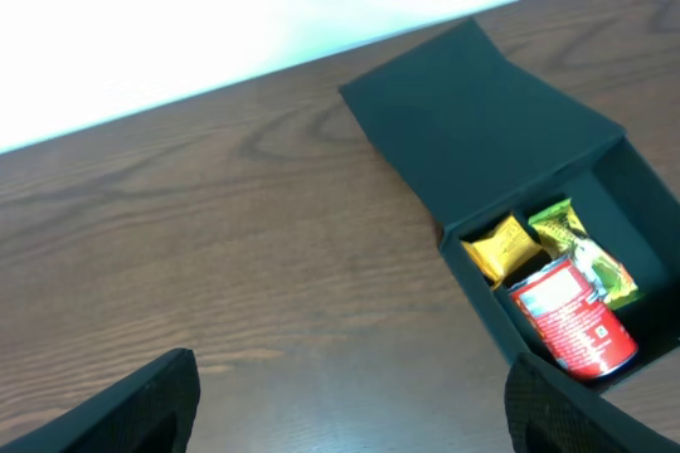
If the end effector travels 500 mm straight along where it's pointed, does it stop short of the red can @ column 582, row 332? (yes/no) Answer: No.
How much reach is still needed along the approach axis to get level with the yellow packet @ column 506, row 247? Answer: The forward offset of the yellow packet @ column 506, row 247 from the gripper's fingertips along the gripper's axis is 299 mm.
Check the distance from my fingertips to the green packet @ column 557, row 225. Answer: The green packet @ column 557, row 225 sits 388 mm from the gripper's fingertips.
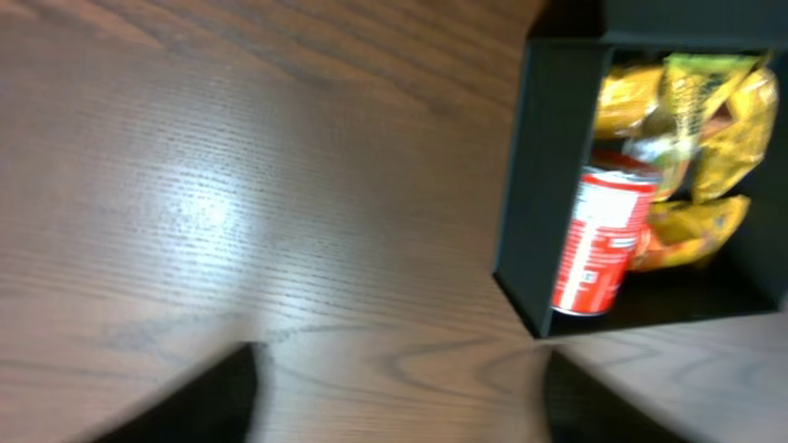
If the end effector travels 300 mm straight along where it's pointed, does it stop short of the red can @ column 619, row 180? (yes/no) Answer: No.
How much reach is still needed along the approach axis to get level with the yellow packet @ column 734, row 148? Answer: The forward offset of the yellow packet @ column 734, row 148 from the gripper's fingertips along the gripper's axis is 202 mm.
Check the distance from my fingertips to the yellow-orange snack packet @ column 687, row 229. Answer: The yellow-orange snack packet @ column 687, row 229 sits 309 mm from the gripper's fingertips.
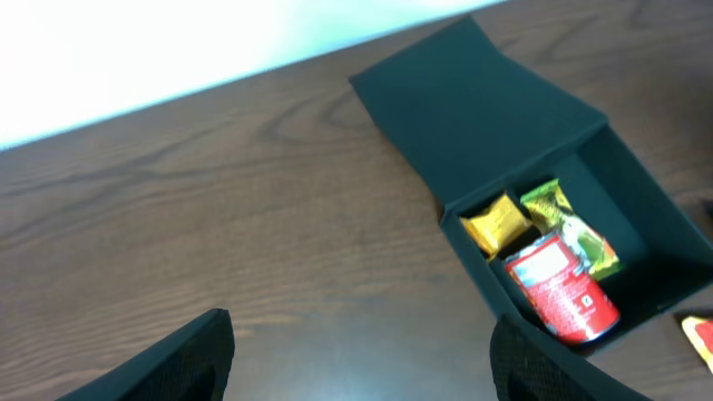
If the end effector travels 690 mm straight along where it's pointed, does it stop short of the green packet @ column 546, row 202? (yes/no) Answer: No.
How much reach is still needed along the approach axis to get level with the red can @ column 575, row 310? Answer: The forward offset of the red can @ column 575, row 310 from the gripper's fingertips along the gripper's axis is 195 mm.
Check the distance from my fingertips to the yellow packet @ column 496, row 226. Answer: The yellow packet @ column 496, row 226 sits 354 mm from the gripper's fingertips.
